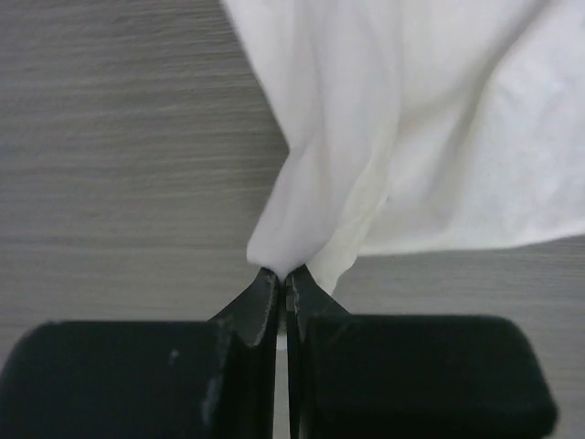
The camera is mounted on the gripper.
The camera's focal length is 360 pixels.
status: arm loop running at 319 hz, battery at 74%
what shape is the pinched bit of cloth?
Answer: a narrow, folded strip
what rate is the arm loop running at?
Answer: the arm loop is running at 319 hz.
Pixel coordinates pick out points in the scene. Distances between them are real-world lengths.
Between the point at <544, 144> and the point at <14, 91>, what's the distance? A rough figure will do. Reply in plain English.
Answer: approx 12 inches
What's the depth to the point at <544, 144>? A rough figure will do. Reply in plain English.
Answer: I'd estimate 7 inches.
Which is the more faraway one, the point at <176, 187> or the point at <411, 137>? Reply in plain English.
Answer: The point at <176, 187> is deeper.
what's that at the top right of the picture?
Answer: it's a piece of white fabric, lying partly folded.
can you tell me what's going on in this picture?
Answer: a black two-fingered gripper is pinching part of a white cloth above a grey, wood-grained surface.
